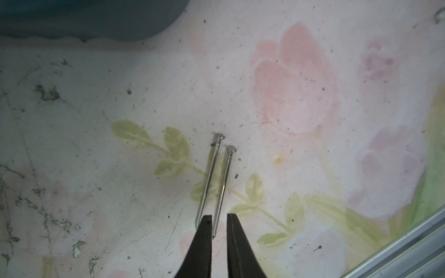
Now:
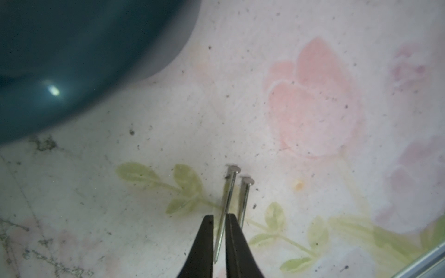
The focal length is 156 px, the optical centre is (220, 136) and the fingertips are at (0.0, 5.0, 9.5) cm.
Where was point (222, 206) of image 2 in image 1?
[206, 172]
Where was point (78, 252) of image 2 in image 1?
[68, 205]
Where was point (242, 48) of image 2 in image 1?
[233, 24]
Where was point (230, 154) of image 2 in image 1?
[217, 122]
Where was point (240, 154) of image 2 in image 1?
[226, 123]
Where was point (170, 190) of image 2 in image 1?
[159, 151]
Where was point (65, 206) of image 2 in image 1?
[61, 157]
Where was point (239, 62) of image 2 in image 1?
[229, 37]
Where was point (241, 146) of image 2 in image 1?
[227, 116]
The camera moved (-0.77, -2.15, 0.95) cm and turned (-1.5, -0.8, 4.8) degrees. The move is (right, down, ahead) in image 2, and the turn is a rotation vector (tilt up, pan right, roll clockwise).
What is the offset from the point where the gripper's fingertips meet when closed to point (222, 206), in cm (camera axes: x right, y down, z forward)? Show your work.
Match in image 1: (206, 172)
Lens distortion: small
With the camera's turn undone = (206, 172) rotated by (1.5, 0.8, -4.8) degrees = (211, 169)
Parallax in y = 169 - 206 = -37 px
Pixels from centre = 169 - 136 = 33 px
Depth = (focal length * move down - pixels from centre * move ahead) / parallax = (156 * (-2.15) - 33 * 0.95) / (-37) = (-335.4 - 31.35) / (-37) = -366.75 / (-37) = 9.9 cm
Right of the camera ≈ 0.1 cm
Down from the camera ≈ 4.2 cm
Offset = (right, down, depth) - fingertips = (0.1, 4.2, 9.9) - (0.0, 5.0, 9.5) = (0.1, -0.8, 0.4) cm
Between the fingers? maybe
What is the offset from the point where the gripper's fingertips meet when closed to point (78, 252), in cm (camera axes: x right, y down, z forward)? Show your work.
Match in image 1: (68, 205)
Lens distortion: small
With the camera's turn undone = (68, 205) rotated by (1.5, 0.8, -4.8) degrees = (80, 211)
Parallax in y = 211 - 252 = -41 px
Pixels from centre = 211 - 136 = 75 px
Depth = (focal length * move down - pixels from centre * move ahead) / parallax = (156 * (-2.15) - 75 * 0.95) / (-41) = (-335.4 - 71.25) / (-41) = -406.65 / (-41) = 9.9 cm
Right of the camera ≈ -9.0 cm
Down from the camera ≈ 6.9 cm
Offset = (right, down, depth) - fingertips = (-9.0, 6.9, 9.9) - (0.0, 5.0, 9.5) = (-9.0, 1.9, 0.4) cm
Between the fingers? no
